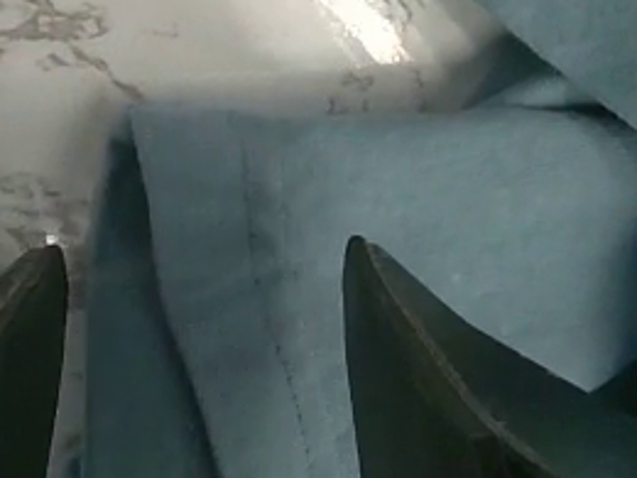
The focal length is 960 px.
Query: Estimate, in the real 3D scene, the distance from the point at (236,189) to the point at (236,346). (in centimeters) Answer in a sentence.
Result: distance from the point at (236,189) to the point at (236,346) is roughly 2.5 cm
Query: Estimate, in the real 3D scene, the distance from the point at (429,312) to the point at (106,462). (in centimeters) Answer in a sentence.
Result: distance from the point at (429,312) to the point at (106,462) is roughly 6.2 cm
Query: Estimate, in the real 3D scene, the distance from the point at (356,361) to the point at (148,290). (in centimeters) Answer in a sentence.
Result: distance from the point at (356,361) to the point at (148,290) is roughly 3.6 cm
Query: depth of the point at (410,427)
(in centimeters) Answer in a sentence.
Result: From the lens, the point at (410,427) is about 10.2 cm away.
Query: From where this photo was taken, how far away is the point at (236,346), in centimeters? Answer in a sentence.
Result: The z-distance from the camera to the point at (236,346) is 15.3 cm.
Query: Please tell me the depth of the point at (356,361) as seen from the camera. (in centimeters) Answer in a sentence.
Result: From the lens, the point at (356,361) is about 13.9 cm away.
